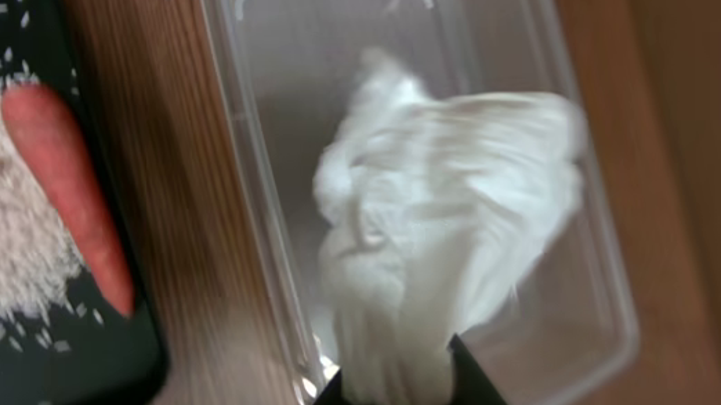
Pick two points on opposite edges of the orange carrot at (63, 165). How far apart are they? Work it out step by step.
Real span ≈ 11.3 cm
Opposite edges: (17, 87), (131, 281)
Span in the image = sqrt((131 - 17)^2 + (281 - 87)^2) = 225 px
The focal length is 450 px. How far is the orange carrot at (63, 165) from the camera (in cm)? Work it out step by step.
Depth = focal length * real span / span in the image = 450 * 11.3 / 225 = 22.6 cm
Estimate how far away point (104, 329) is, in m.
0.247
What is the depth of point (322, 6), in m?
0.321
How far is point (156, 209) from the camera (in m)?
0.266
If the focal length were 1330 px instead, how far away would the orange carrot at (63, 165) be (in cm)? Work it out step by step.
Depth = focal length * real span / span in the image = 1330 * 11.3 / 225 = 66.8 cm
